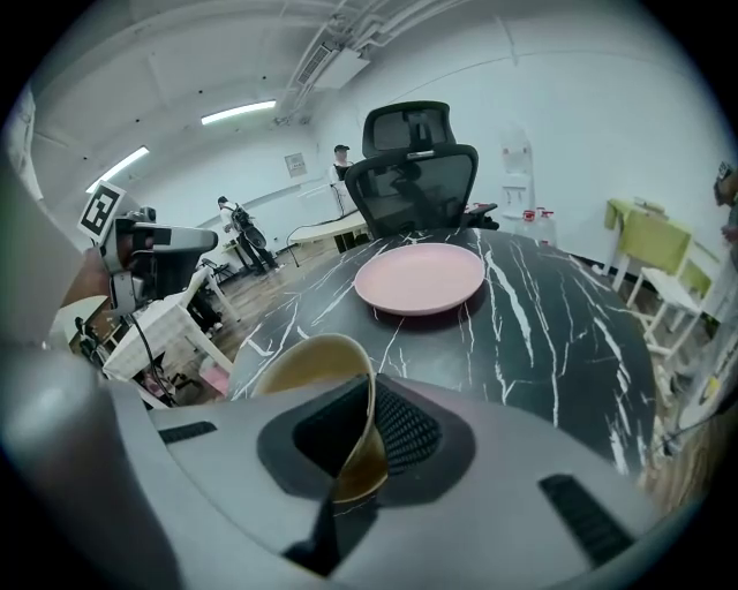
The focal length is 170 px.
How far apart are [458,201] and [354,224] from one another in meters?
0.54

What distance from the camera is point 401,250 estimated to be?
1.388 feet

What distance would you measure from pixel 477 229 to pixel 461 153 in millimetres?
291

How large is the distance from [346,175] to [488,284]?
54.7cm

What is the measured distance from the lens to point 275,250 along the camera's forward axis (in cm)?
404.2

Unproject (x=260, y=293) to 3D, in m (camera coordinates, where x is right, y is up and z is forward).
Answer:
(-1.710, -0.013, 2.429)

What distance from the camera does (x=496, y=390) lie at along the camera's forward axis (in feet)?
0.48

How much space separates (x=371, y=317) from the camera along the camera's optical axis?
0.29m

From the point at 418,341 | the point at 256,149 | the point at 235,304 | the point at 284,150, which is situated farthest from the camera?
the point at 284,150

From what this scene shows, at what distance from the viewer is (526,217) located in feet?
3.77

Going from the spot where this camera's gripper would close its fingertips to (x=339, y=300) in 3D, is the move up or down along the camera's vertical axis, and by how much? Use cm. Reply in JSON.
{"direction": "up", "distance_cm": 3.7}

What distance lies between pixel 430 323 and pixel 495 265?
218 mm

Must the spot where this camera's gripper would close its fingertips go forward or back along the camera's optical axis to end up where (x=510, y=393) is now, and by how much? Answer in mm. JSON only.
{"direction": "forward", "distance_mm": 30}

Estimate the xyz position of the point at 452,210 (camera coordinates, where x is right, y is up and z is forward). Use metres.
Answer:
(0.346, 0.350, 0.664)

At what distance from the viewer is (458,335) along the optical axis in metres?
0.22

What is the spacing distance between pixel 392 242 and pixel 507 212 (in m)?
1.66

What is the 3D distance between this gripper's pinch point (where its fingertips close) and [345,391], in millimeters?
20

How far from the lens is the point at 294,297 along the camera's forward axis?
0.42m

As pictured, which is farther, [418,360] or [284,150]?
[284,150]

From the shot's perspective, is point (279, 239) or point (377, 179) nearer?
point (377, 179)

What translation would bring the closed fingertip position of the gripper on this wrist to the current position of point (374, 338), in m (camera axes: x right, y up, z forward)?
(0.012, -0.015, 0.149)

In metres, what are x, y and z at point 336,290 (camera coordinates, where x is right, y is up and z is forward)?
(-0.082, 0.003, 0.402)

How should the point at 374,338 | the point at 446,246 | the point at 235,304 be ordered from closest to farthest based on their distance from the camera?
the point at 374,338
the point at 446,246
the point at 235,304

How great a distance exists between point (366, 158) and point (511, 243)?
0.53 metres

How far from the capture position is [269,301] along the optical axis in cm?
212.4

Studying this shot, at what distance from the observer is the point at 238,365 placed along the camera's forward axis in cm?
26.5

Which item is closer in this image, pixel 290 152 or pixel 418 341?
pixel 418 341
